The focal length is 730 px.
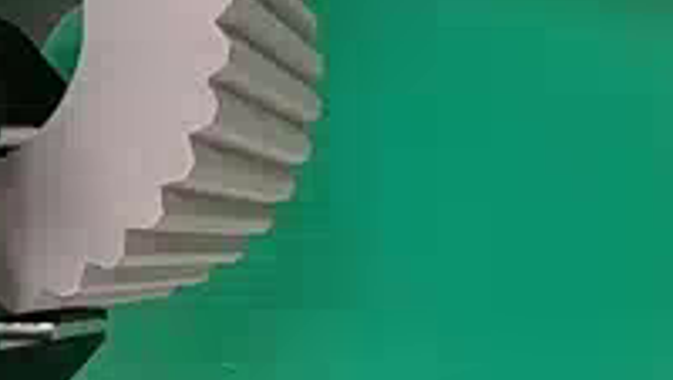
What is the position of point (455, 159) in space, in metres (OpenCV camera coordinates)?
(0.050, -0.012, 0.301)

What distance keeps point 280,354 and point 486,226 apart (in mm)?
101

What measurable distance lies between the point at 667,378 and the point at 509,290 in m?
0.103

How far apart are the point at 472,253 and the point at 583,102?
88 millimetres

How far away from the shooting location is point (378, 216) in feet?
0.950

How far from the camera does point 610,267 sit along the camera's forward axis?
327 mm

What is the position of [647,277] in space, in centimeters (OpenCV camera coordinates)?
(14.9, 4.2, 33.4)

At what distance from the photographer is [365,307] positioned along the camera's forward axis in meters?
0.288

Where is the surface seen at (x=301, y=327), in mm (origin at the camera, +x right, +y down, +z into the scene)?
(-13, 53, 279)

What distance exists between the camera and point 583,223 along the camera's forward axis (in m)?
0.322

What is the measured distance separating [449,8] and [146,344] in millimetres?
176

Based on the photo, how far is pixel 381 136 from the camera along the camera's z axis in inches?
11.42

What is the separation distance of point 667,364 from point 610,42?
15.8cm

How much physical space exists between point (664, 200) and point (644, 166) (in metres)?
0.021

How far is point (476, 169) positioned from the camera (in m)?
0.304

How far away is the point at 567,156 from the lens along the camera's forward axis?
12.58 inches

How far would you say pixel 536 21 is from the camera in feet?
1.029

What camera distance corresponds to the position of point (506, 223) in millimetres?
308
